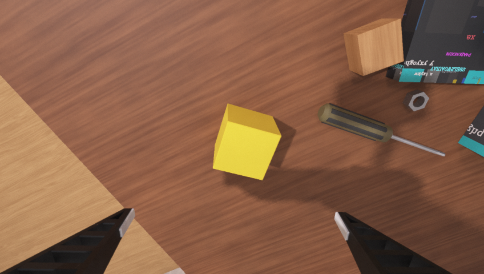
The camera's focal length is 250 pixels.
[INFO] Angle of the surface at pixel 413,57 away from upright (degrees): 90 deg
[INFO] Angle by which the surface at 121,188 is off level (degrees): 0 deg
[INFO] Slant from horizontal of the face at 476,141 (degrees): 90 deg
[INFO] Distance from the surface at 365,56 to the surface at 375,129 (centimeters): 7.1 centimeters
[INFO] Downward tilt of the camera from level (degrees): 64 deg
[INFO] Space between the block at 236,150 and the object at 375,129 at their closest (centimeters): 4.0 centimeters
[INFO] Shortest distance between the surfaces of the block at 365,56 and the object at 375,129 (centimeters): 3.1 centimeters
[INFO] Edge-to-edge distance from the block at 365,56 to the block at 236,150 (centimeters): 7.7 centimeters
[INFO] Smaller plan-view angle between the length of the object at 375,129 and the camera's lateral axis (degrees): 20 deg
